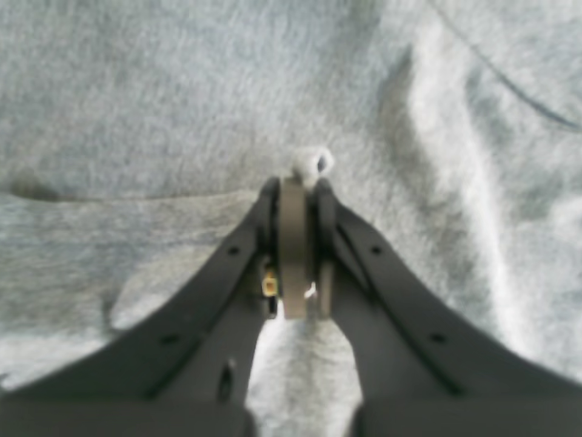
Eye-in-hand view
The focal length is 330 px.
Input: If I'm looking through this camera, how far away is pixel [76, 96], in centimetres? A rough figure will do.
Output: 17
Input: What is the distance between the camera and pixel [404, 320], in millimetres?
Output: 60
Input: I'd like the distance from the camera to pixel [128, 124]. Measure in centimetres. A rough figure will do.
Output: 17
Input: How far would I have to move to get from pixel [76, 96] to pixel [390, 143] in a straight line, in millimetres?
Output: 154
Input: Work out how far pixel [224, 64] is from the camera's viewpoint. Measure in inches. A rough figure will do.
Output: 6
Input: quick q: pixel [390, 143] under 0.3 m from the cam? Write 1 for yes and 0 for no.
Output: 1
